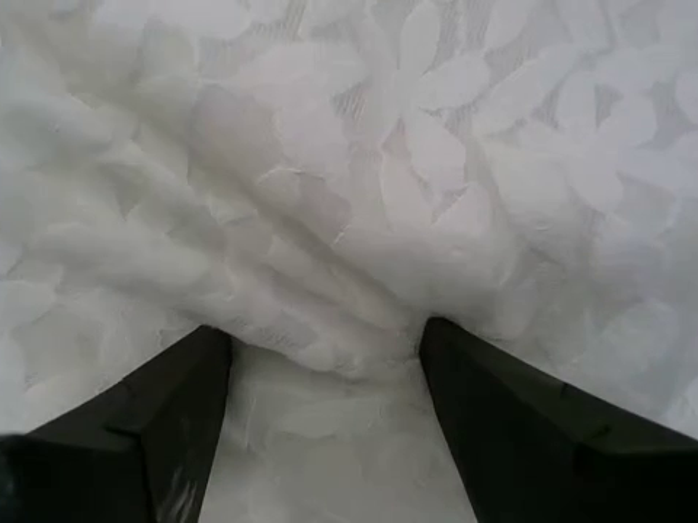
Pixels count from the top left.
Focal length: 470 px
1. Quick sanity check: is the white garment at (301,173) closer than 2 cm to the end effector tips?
No
